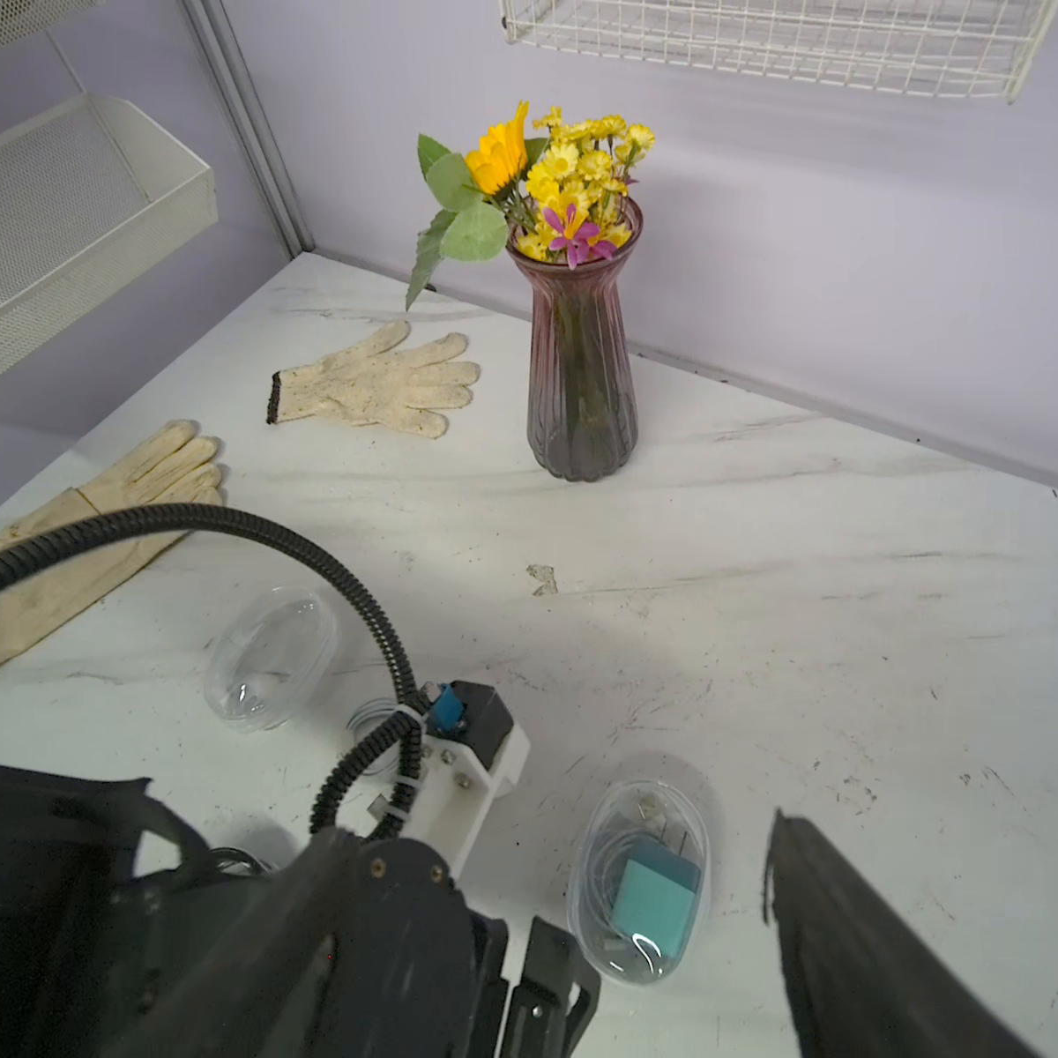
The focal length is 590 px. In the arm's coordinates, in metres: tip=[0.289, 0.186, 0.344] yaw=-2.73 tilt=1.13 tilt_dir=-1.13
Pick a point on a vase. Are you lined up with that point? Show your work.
Vase: at (582, 420)
Where the gripper would land, going straight down: (596, 976)
Gap right in the image ~ 0.003 m
Gap up in the image ~ 0.357 m
Image right, in the arm's axes = (cos(yaw), sin(yaw)) = (cos(-2.73), sin(-2.73)) = (-0.916, -0.400)
Image up, in the arm's axes = (-sin(yaw), cos(yaw)) = (0.400, -0.916)
Move = gap right * image right + gap up * image up = 0.003 * (-0.916, -0.400) + 0.357 * (0.400, -0.916) = (0.140, -0.328) m
Target = tip + move = (0.289, 0.186) + (0.140, -0.328) = (0.429, -0.142) m
Length of the move = sqrt(0.140**2 + (-0.328)**2) = 0.357 m
Lined up (within 0.02 m)? 0.357 >= 0.02, so no
